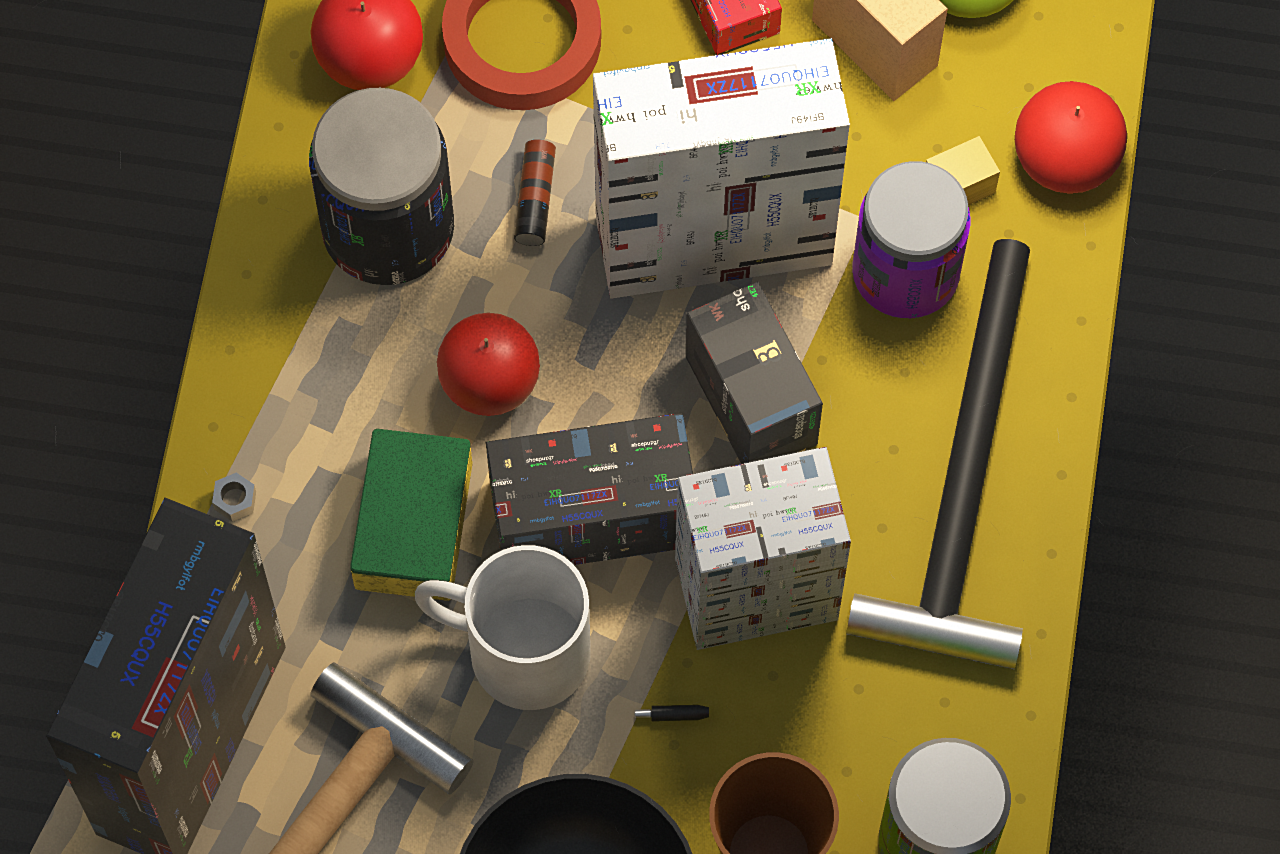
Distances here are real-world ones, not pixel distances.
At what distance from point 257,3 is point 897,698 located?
1384mm

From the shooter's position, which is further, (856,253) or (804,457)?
(856,253)

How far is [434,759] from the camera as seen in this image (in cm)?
234.7

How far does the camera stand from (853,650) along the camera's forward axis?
7.880 ft

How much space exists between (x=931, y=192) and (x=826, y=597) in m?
0.27

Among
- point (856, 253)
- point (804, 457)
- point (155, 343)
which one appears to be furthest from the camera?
point (155, 343)

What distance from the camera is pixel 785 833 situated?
2.35 meters

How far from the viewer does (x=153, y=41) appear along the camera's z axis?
3.52 meters

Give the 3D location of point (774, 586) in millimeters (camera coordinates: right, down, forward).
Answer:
(84, 99, 2315)

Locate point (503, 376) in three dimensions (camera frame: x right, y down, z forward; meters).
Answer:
(-0.088, -0.033, 2.410)

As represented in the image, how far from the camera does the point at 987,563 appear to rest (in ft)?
7.95

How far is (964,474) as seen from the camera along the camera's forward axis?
7.937 ft

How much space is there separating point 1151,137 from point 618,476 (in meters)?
1.26

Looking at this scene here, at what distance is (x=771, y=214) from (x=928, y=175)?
0.10 m

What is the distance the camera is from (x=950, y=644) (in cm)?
238.0

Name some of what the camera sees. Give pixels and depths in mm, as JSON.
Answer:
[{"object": "nut", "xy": [228, 486], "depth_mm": 2434}]

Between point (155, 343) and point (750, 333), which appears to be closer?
point (750, 333)

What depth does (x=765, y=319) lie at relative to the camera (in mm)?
2404
